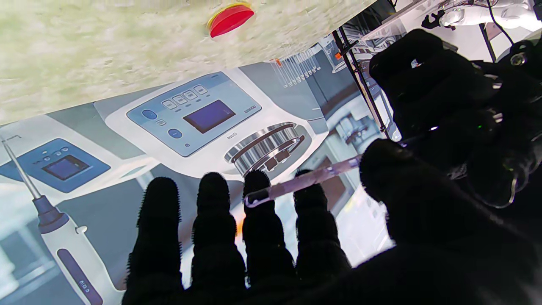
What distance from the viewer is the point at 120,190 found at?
46.4 centimetres

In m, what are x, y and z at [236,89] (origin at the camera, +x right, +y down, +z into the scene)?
(-0.105, -0.200, 0.727)

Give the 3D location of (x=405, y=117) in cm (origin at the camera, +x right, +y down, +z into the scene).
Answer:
(8.9, -2.4, 15.1)

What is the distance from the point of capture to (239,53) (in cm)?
58.1

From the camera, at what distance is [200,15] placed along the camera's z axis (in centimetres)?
33.1

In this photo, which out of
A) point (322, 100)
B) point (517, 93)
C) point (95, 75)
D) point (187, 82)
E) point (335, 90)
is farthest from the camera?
point (335, 90)

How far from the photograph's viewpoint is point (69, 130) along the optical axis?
1.445 ft

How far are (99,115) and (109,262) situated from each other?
291 millimetres

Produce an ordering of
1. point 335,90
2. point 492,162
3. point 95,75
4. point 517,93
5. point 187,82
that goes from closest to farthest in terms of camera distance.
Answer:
point 492,162, point 517,93, point 95,75, point 187,82, point 335,90

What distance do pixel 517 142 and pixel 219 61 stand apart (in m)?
0.554

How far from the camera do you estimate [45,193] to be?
0.397 meters

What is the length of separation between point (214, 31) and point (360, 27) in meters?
1.601

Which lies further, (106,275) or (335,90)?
(335,90)

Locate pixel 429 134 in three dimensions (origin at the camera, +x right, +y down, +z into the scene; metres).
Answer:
(0.093, -0.011, 0.134)

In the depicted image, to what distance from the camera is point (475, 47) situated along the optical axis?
230.2 cm

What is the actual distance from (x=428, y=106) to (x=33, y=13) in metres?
0.324

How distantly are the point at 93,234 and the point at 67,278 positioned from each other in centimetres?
7.4

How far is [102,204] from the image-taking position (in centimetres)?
43.9

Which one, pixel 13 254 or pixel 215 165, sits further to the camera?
pixel 215 165

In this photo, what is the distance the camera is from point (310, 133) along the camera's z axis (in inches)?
35.47

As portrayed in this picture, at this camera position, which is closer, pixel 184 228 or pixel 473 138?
pixel 473 138

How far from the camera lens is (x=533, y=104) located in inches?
5.31

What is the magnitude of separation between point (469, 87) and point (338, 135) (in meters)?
0.930
